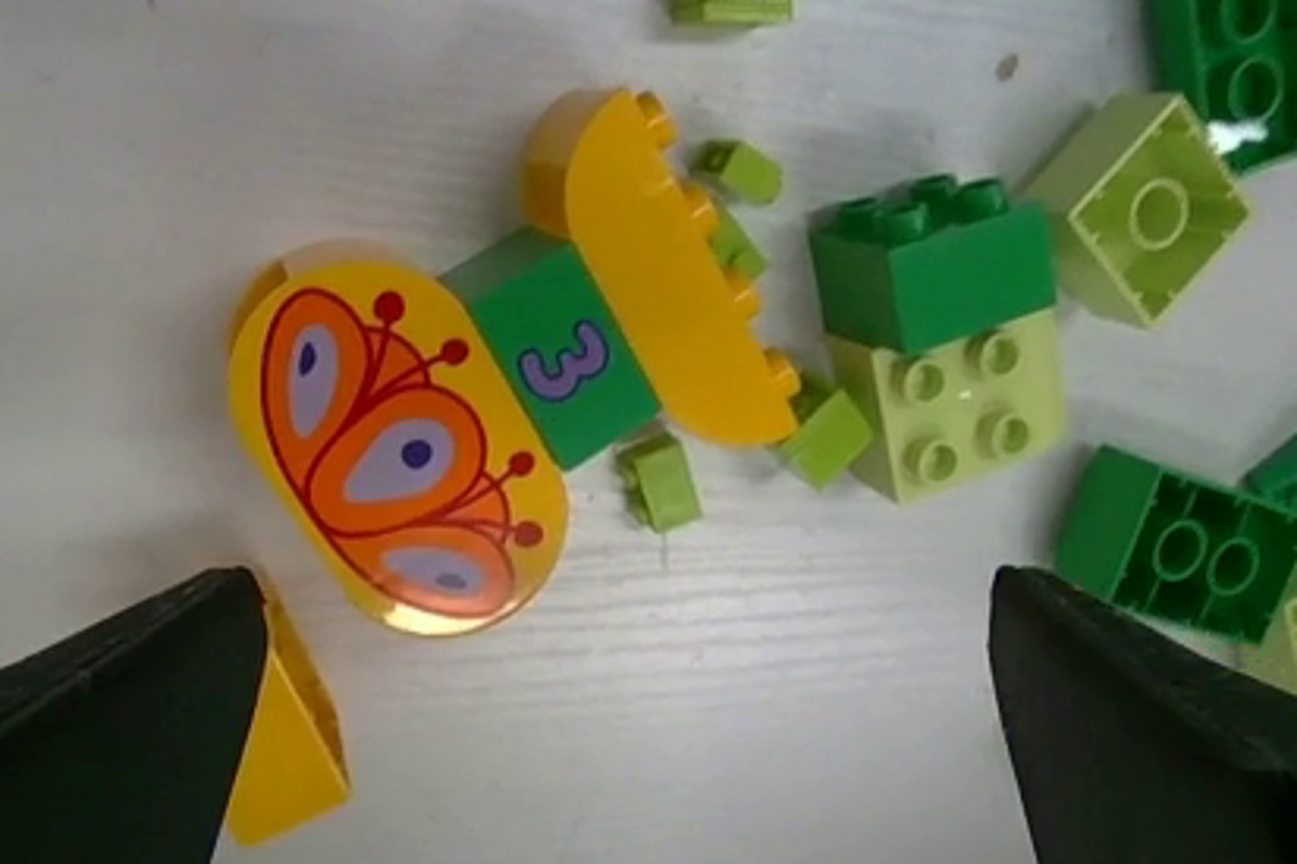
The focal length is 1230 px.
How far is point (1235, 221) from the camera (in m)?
0.237
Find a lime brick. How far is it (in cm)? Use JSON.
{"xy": [1141, 193], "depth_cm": 23.0}
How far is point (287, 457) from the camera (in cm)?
18.1
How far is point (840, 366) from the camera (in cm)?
23.8
